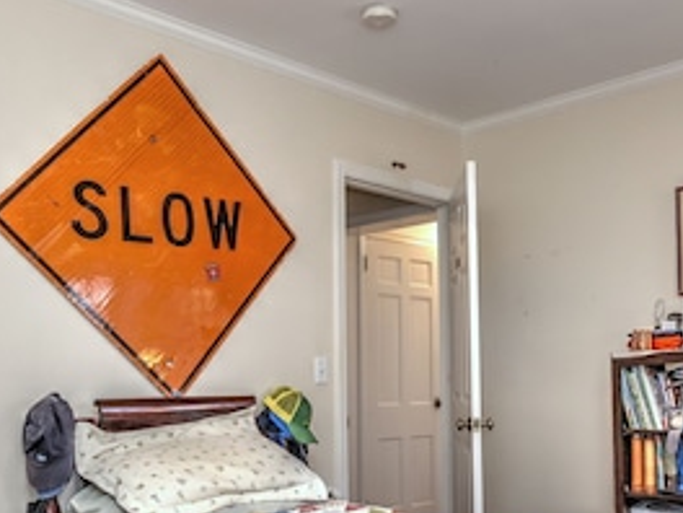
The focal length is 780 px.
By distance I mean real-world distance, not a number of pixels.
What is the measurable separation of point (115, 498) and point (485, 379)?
240 centimetres

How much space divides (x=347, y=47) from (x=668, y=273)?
1.79 meters

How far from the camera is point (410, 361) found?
467cm

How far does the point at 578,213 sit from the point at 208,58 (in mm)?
1959

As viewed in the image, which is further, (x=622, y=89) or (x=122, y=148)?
(x=622, y=89)

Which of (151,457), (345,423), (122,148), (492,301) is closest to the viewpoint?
(151,457)

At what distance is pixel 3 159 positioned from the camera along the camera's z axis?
2716mm

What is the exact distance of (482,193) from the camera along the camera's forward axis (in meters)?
4.43

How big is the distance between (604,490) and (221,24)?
274 cm

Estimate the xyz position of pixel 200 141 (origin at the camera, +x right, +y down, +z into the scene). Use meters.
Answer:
(-0.58, -0.46, 3.27)

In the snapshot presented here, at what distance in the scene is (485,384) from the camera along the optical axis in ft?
13.9

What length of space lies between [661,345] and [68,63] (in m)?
2.65

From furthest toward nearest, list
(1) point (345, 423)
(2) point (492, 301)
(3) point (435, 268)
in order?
(3) point (435, 268)
(2) point (492, 301)
(1) point (345, 423)

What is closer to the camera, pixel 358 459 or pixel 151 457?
pixel 151 457

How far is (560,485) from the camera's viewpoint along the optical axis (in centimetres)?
380

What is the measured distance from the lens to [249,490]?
2.52 metres

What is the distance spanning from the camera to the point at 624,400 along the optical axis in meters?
3.37

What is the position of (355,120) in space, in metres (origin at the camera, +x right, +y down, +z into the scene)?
(0.08, -0.66, 3.95)

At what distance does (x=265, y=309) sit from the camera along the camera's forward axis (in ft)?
11.2

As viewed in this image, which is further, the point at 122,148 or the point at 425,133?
the point at 425,133

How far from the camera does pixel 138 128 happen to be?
10.1 feet

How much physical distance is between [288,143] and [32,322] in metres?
1.45

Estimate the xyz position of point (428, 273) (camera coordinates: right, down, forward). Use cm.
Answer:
(56, 12, 500)
